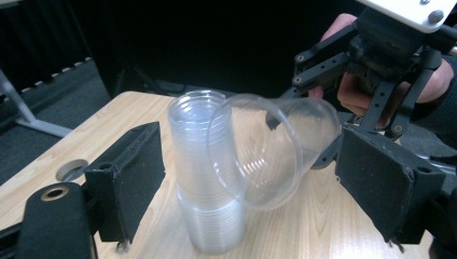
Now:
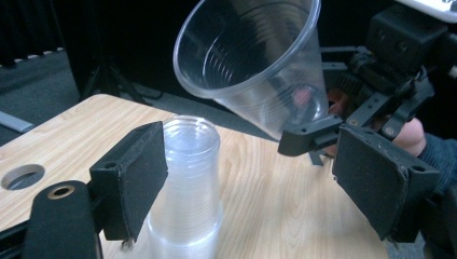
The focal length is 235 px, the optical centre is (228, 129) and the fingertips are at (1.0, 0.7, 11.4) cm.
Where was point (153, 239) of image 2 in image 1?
[185, 208]
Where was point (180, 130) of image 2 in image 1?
[192, 104]
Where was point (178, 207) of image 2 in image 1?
[201, 174]
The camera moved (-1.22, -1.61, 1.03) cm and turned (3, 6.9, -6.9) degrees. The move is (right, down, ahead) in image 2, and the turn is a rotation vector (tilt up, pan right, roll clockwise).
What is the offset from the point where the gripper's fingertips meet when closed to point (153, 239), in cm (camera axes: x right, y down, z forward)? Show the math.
Match in image 1: (185, 208)
Lens distortion: small
With the camera's turn undone = (185, 208) rotated by (-3, -6.9, 6.9) degrees = (143, 217)
Disparity in y = 217 − 239 = -22 px
Pixels from centre = 217 − 129 = 88 px
Depth = (focal length × move down − pixels from centre × move ahead) / disparity = (235 × (-1.61) − 88 × 1.03) / (-22) = (-378.35 − 90.64) / (-22) = -468.99 / (-22) = 21.3 cm
Right of the camera = (x − centre x) × depth / focal length = (153 − 228) × 21.3 / 235 = -6.8 cm
Down from the camera = (y − centre y) × depth / focal length = (239 − 129) × 21.3 / 235 = 10.0 cm
Offset = (right, down, depth) − fingertips = (-6.8, 10.0, 21.3) − (1.0, 0.7, 11.4) = (-7.8, 9.3, 9.9) cm
Would closing now pinch that exact spot? no
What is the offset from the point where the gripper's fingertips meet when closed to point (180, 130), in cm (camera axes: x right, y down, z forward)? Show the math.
Match in image 1: (192, 104)
Lens distortion: small
With the camera's turn undone = (192, 104) rotated by (-3, -6.9, 6.9) degrees = (165, 110)
Disparity in y = 110 − 130 = -20 px
Pixels from centre = 110 − 129 = -19 px
Depth = (focal length × move down − pixels from centre × move ahead) / disparity = (235 × (-1.61) − (-19) × 1.03) / (-20) = (-378.35 − (-19.57)) / (-20) = -358.78 / (-20) = 17.9 cm
Right of the camera = (x − centre x) × depth / focal length = (180 − 228) × 17.9 / 235 = -3.7 cm
Down from the camera = (y − centre y) × depth / focal length = (130 − 129) × 17.9 / 235 = 0.1 cm
Offset = (right, down, depth) − fingertips = (-3.7, 0.1, 17.9) − (1.0, 0.7, 11.4) = (-4.7, -0.6, 6.5) cm
Would closing now pinch that exact spot? no
